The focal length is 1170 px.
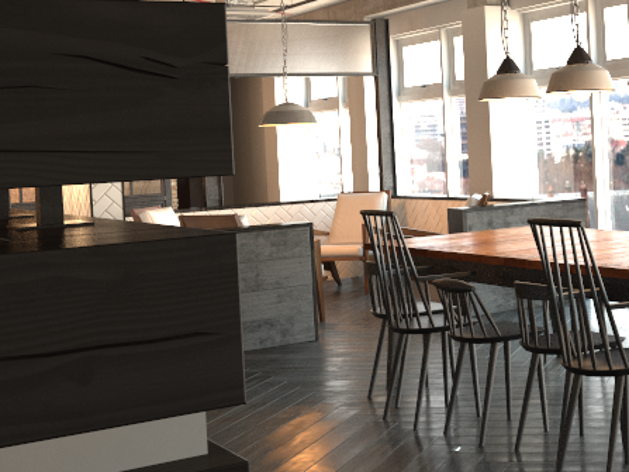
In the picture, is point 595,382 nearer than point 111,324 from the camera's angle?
No

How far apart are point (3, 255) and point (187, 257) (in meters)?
0.27

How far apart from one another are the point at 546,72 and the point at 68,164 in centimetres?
986

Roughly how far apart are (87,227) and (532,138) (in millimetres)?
9586

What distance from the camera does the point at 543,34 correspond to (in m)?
11.4

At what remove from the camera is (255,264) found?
27.2 ft

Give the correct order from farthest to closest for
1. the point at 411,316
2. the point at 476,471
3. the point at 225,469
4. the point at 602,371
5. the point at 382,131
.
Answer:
the point at 382,131 → the point at 411,316 → the point at 476,471 → the point at 602,371 → the point at 225,469

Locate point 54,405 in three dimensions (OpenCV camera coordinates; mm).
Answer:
(-379, 254, 1968)

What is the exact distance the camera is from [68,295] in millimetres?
1965

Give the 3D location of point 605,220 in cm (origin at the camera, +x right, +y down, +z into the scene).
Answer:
(268, -13, 1064)

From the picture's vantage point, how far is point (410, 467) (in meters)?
4.97

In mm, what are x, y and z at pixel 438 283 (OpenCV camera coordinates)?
(564, 218, 5337)

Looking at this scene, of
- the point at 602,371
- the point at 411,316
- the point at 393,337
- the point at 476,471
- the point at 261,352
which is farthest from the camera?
the point at 261,352

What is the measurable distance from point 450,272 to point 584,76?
1209mm

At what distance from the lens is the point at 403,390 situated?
6497 mm

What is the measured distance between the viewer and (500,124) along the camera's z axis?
11.5 m

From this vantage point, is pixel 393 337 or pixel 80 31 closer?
pixel 80 31

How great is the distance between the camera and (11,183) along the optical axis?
1926 mm

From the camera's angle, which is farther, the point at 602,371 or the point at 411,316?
the point at 411,316

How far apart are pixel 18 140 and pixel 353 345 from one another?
629 cm

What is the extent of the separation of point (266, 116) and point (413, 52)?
4.22 meters

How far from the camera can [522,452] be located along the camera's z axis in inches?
196

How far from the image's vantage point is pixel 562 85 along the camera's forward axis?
5.60 metres
